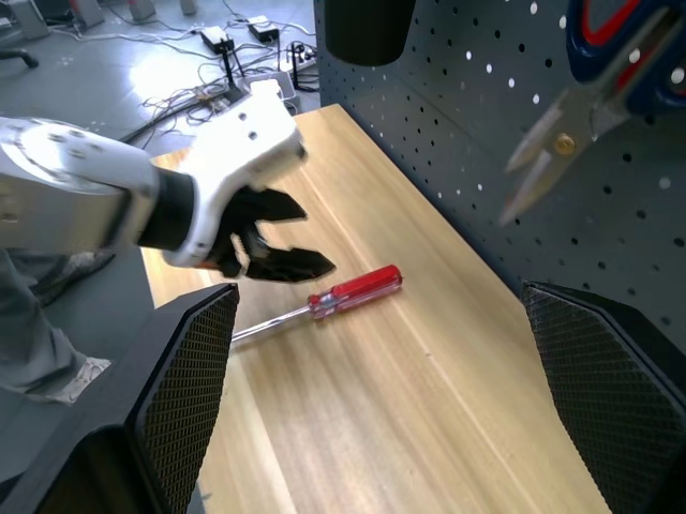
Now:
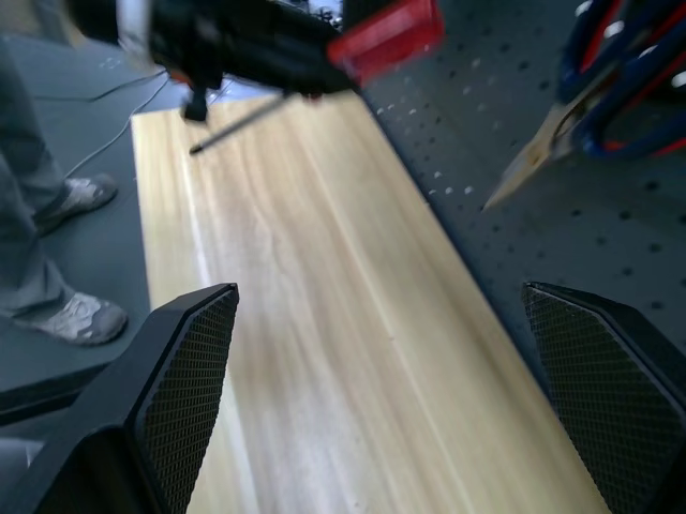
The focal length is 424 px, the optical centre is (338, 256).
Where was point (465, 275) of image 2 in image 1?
[492, 276]
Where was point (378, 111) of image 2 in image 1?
[370, 125]
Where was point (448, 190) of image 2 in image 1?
[458, 191]
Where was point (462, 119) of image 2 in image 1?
[462, 115]
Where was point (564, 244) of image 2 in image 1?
[599, 225]
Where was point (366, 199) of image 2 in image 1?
[373, 214]
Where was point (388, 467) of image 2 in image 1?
[451, 497]
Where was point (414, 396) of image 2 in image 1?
[463, 414]
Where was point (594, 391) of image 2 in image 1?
on the gripper
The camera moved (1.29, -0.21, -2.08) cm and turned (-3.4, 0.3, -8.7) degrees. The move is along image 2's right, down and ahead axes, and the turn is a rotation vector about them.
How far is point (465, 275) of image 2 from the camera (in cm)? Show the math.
Same point in image 1: (492, 276)
Lens distortion: small
With the camera's turn undone = (492, 276) rotated by (3.4, -0.3, 8.7) degrees = (486, 274)
Shift in x = 486 - 465 = 21 px
Pixels from centre = 486 - 338 = 148 px
Depth = (focal length * move right - pixels from centre * move ahead) / shift = (424 * 1.29 - 148 * (-2.08)) / 21 = (546.96 - (-307.84)) / 21 = 854.8 / 21 = 40.7 cm
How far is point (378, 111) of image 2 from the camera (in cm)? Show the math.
Same point in image 1: (370, 125)
Lens distortion: small
With the camera's turn undone = (370, 125) rotated by (3.4, -0.3, 8.7) degrees = (390, 103)
Shift in x = 390 - 378 = 12 px
Pixels from centre = 390 - 338 = 52 px
Depth = (focal length * move right - pixels from centre * move ahead) / shift = (424 * 1.29 - 52 * (-2.08)) / 12 = (546.96 - (-108.16)) / 12 = 655.12 / 12 = 54.6 cm
